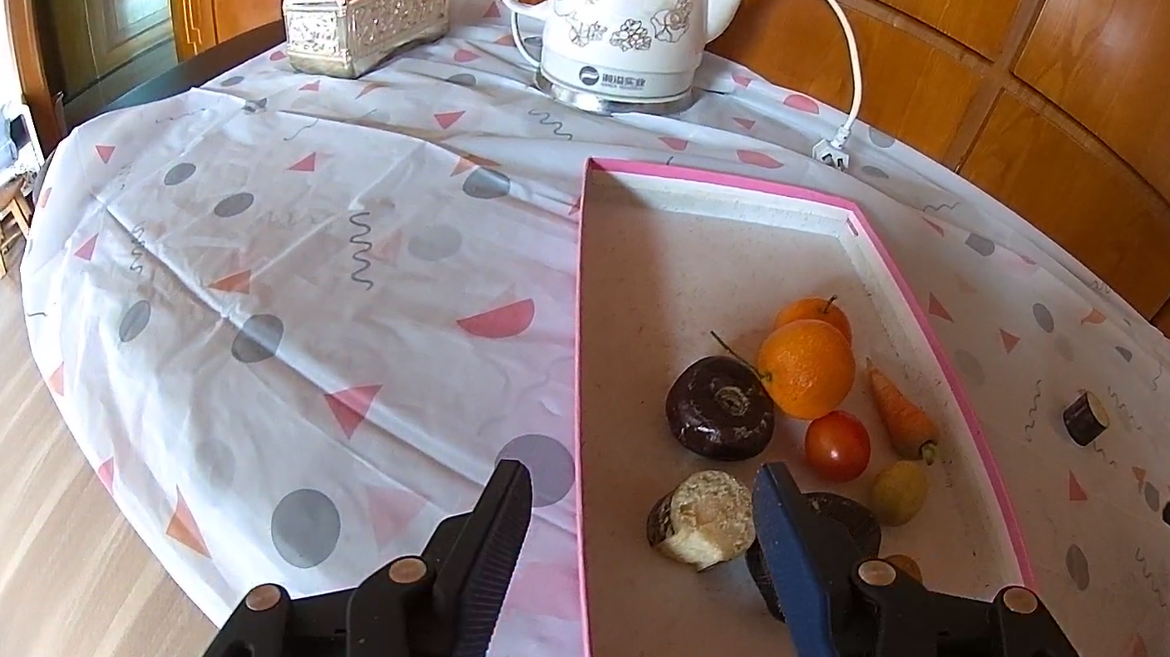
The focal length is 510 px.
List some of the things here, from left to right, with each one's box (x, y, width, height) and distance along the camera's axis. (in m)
- dark purple eggplant piece: [665, 355, 110, 105], 0.195 m
- dark purple eggplant piece: [746, 492, 135, 129], 0.162 m
- orange fruit: [757, 319, 99, 101], 0.190 m
- orange fruit: [773, 296, 79, 48], 0.228 m
- red tomato: [804, 410, 67, 73], 0.196 m
- white power plug: [812, 139, 37, 33], 0.404 m
- orange carrot: [866, 363, 73, 101], 0.212 m
- yellow-green fruit: [869, 460, 59, 67], 0.186 m

